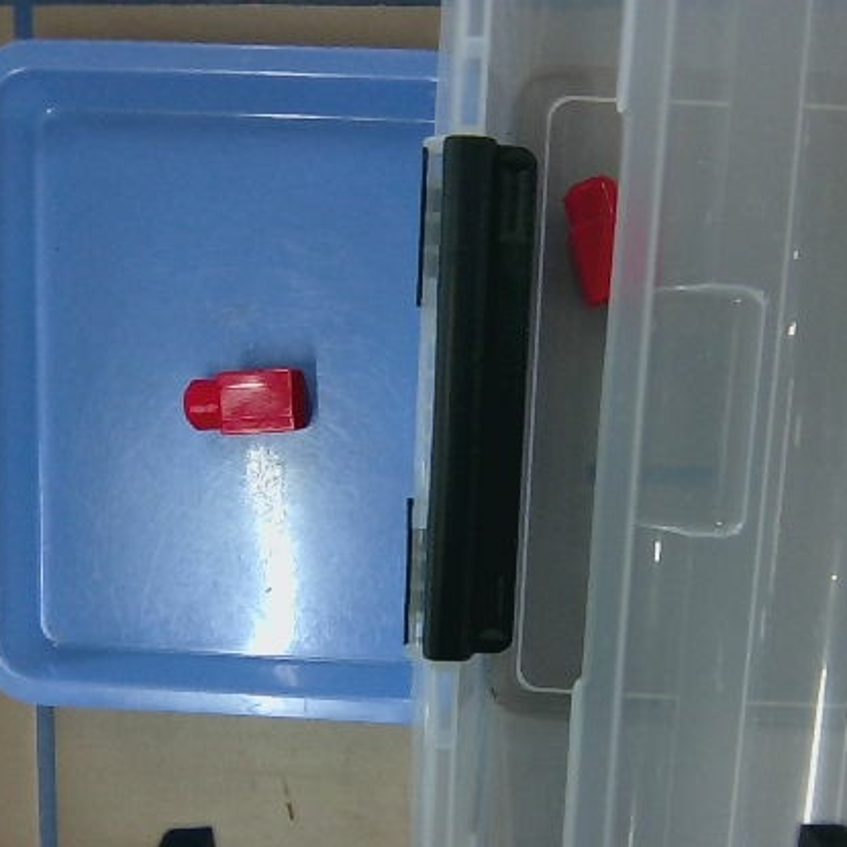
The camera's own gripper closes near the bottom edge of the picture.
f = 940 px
Please report the distance between the lens and the red block located at (247, 401). Roughly is fine.
47 cm
Which way should you move, and how far in each direction, so you point directly at the red block located at (247, 401)? Roughly is fine.
Left 11 cm, up 7 cm
